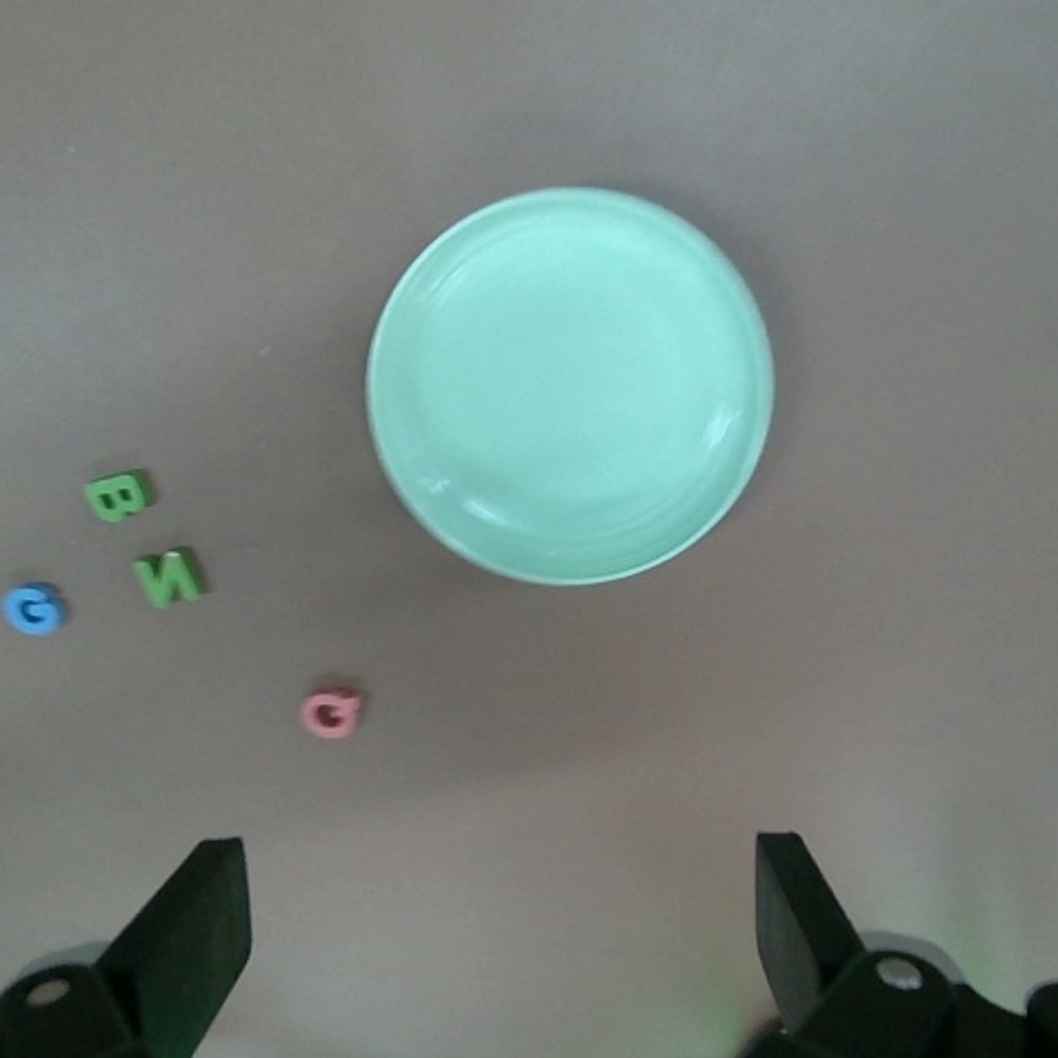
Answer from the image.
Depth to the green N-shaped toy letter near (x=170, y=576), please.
Roughly 49.8 centimetres from the viewpoint.
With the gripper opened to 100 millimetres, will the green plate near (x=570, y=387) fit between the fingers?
No.
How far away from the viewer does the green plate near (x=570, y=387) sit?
It's 44.5 centimetres away.
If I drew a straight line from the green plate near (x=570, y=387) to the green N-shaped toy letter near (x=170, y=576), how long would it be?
Best guess: 25.8 centimetres.
